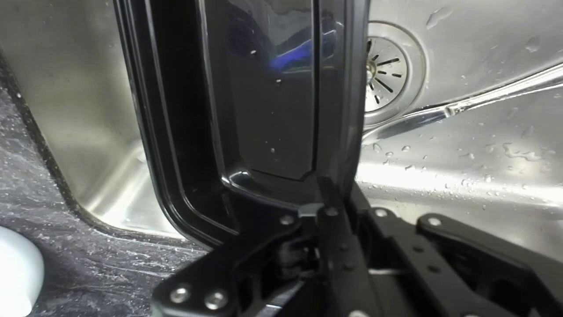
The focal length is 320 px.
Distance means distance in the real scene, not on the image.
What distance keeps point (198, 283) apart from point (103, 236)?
0.989ft

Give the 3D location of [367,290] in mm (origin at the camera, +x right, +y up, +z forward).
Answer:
(21, -31, 77)

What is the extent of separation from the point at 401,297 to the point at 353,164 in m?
0.069

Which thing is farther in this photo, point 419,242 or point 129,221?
point 129,221

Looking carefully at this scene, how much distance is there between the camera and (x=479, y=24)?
0.285 metres

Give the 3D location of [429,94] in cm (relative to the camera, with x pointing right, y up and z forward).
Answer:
(15.2, 6.7, 33.2)

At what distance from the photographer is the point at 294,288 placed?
123mm

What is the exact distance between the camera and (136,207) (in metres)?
0.360

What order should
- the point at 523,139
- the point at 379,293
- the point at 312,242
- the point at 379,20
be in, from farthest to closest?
the point at 523,139, the point at 379,20, the point at 312,242, the point at 379,293

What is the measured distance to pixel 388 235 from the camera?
10.8 cm

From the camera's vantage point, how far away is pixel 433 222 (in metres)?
0.120

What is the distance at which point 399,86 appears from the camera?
0.332 metres

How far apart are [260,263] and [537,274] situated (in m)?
0.081

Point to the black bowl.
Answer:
(272, 110)

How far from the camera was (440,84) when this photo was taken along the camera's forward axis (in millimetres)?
324

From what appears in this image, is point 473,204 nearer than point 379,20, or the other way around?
point 379,20

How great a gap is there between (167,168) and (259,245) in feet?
0.394

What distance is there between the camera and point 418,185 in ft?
1.292
